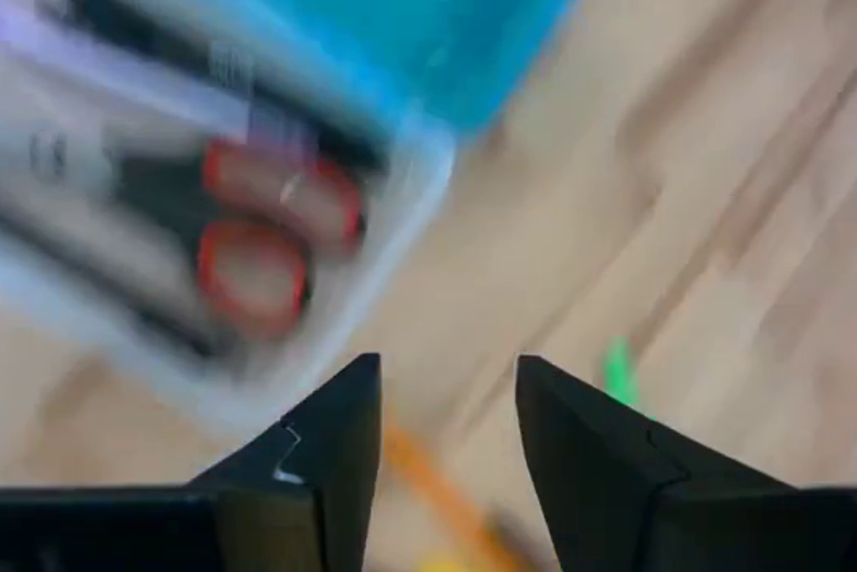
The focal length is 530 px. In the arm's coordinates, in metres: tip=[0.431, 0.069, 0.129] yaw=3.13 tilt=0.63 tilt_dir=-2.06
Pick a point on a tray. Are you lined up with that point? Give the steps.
Tray: at (313, 349)
Where the gripper would land if it went straight down: (336, 386)
Gap right in the image ≈ -0.010 m
Gap up in the image ≈ 0.015 m
Image right, in the arm's axes = (cos(yaw), sin(yaw)) = (cos(3.13), sin(3.13)) = (-1.000, 0.012)
Image up, in the arm's axes = (-sin(yaw), cos(yaw)) = (-0.012, -1.000)
Move = gap right × image right + gap up × image up = -0.010 × (-1.000, 0.012) + 0.015 × (-0.012, -1.000) = (0.010, -0.015) m
Target = tip + move = (0.431, 0.069) + (0.010, -0.015) = (0.441, 0.054) m
Length of the move = √(0.010² + (-0.015)²) = 0.018 m
Lined up (within 0.02 m)? 0.018 < 0.02, so yes
